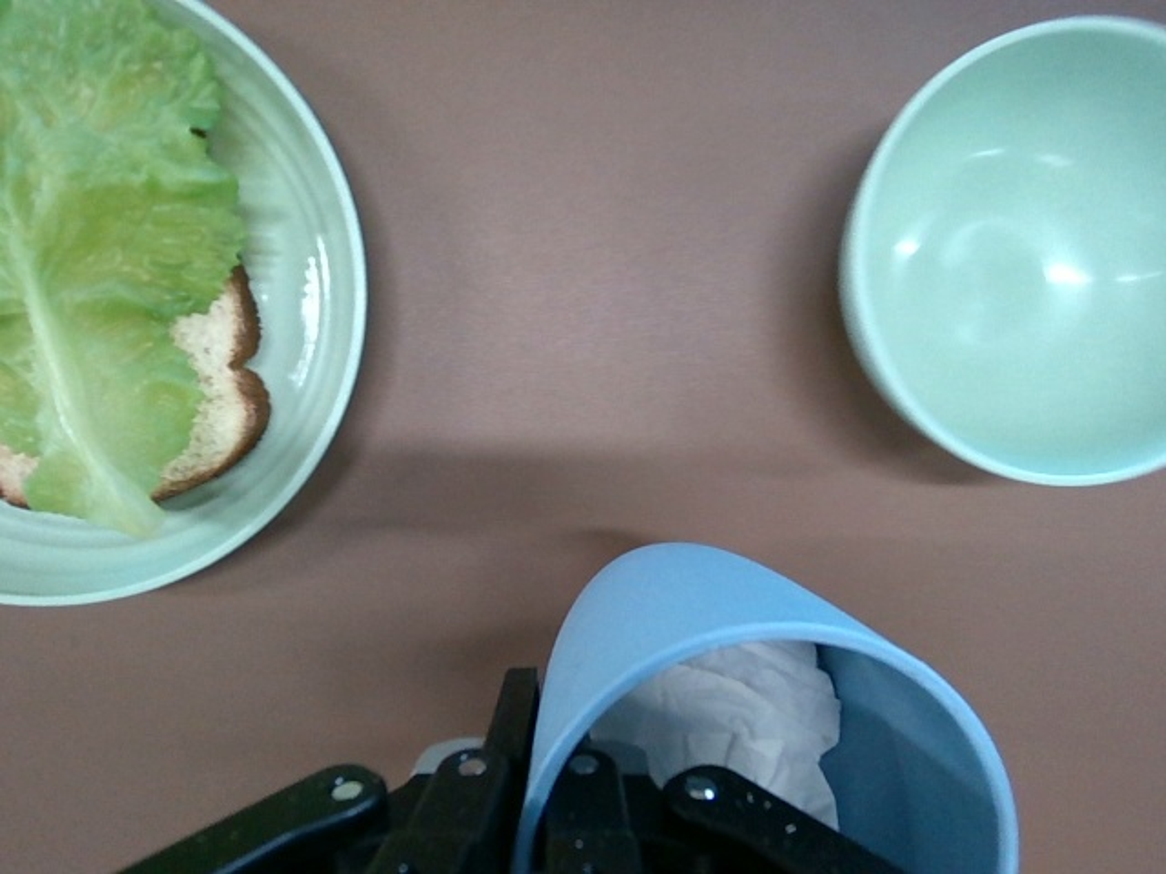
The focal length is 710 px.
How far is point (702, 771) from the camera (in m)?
0.11
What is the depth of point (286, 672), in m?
0.25
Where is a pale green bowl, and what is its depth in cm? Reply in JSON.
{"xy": [1006, 241], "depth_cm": 24.5}
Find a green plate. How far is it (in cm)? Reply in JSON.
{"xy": [305, 250], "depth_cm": 23.5}
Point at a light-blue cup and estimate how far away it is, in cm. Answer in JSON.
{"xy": [917, 778], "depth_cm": 13.6}
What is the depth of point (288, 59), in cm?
24.0
